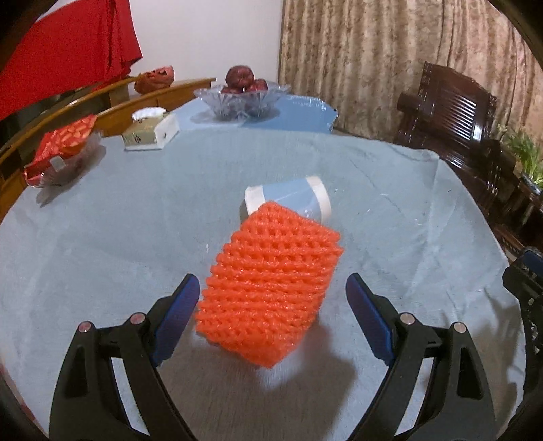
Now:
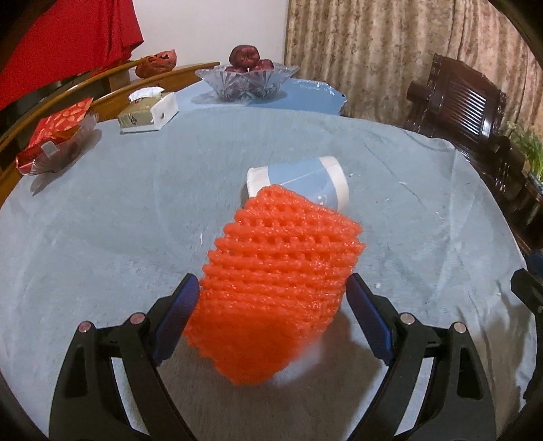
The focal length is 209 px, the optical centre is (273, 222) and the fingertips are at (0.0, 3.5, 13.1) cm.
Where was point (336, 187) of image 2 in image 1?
[320, 202]
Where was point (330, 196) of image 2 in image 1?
[315, 210]
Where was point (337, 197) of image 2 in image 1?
[321, 211]
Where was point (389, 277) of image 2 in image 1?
[367, 277]
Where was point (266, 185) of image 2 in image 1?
[264, 201]
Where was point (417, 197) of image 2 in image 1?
[397, 206]
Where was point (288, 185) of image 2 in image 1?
[281, 201]
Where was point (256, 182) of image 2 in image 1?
[253, 199]
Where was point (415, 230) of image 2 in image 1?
[393, 236]
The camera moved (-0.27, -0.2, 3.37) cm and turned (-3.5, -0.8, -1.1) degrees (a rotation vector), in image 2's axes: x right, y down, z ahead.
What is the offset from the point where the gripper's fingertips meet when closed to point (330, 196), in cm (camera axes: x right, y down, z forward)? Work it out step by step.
Match in image 1: (315, 210)
Lens distortion: too large to triangulate
Estimated depth ≈ 14.9 cm
Right of the camera = (x − centre x) × depth ÷ focal length = (330 − 273) × 14.9 ÷ 209 = 4.1 cm
Down from the camera = (y − centre y) × depth ÷ focal length = (196 − 222) × 14.9 ÷ 209 = -1.9 cm
From the fingertips = (right, down, depth) − fingertips = (4.1, -1.9, 14.9) − (0.0, 3.5, 13.1) = (4.1, -5.4, 1.8) cm
Between the fingers? no
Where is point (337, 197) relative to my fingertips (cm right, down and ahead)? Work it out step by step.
Match in image 1: (321, 211)
Lens distortion: too large to triangulate
Estimated depth ≈ 15.0 cm
Right of the camera ≈ 4.8 cm
Down from the camera ≈ -1.9 cm
From the fingertips = (right, down, depth) − fingertips = (4.8, -1.9, 15.0) − (0.0, 3.5, 13.1) = (4.8, -5.4, 1.9) cm
Between the fingers? no
